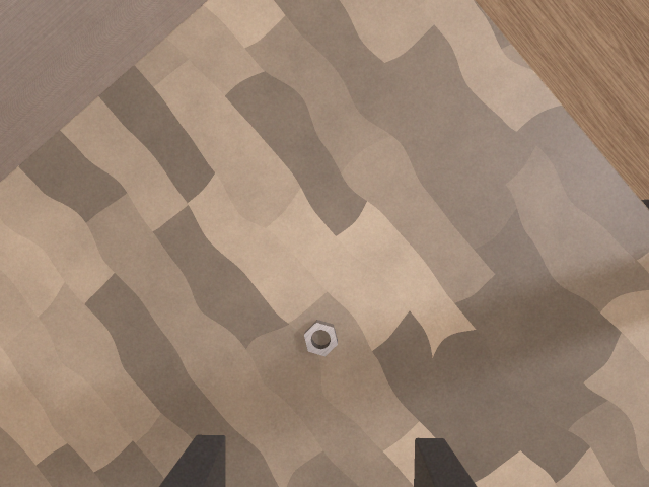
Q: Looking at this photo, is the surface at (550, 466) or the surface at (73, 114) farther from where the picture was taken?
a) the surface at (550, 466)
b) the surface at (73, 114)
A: b)
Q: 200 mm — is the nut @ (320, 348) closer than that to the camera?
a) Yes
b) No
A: b)
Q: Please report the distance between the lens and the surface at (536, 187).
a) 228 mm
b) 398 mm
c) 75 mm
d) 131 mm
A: b)
